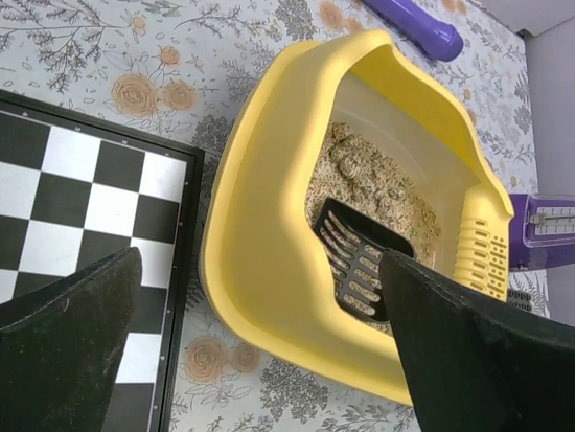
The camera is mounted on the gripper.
Could you estimate how far the spot @ column 253, row 228 is from the camera? ~26.9 centimeters.
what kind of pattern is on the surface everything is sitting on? it has a floral pattern with flowers and leafy sprigs on a pale background.
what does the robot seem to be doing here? scooping or cleaning litter
Along the viewing direction, how far away is the point at column 476, row 163? ~43.5 centimeters.
How far does the point at column 46, row 9 lie from the point of view of this shot? ~31.7 centimeters.
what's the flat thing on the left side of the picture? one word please checkerboard
i need the depth for the point at column 48, row 123 ~28.7 centimeters.
